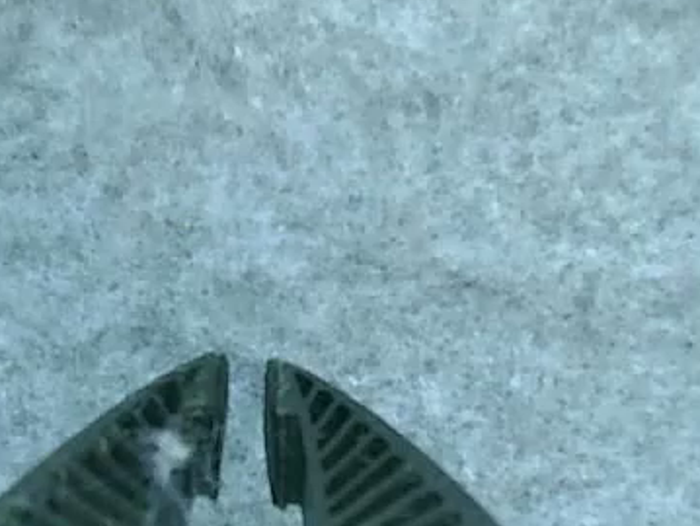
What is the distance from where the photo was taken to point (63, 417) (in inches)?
5.54

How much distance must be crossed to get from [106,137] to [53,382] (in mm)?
41

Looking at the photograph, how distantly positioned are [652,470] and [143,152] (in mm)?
95

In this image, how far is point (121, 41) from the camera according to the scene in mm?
147

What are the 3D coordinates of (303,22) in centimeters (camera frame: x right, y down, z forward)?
(-0.8, -4.1, 14.6)

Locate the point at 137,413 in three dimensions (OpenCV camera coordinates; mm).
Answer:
(-26, 18, 107)

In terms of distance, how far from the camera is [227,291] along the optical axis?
0.142 metres

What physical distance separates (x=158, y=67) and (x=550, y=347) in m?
0.079

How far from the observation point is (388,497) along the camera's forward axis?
0.098 m

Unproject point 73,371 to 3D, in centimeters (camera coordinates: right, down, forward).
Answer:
(-4.5, 1.7, 14.1)

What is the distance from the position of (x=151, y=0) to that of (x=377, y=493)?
93mm

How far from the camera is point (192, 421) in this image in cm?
10.7

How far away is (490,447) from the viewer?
0.139m

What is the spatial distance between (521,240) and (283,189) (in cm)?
3.9

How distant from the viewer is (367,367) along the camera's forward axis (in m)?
0.140

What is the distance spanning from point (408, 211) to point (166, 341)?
0.146 ft

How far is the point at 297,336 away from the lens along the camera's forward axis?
5.56 inches

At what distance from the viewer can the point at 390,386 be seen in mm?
140
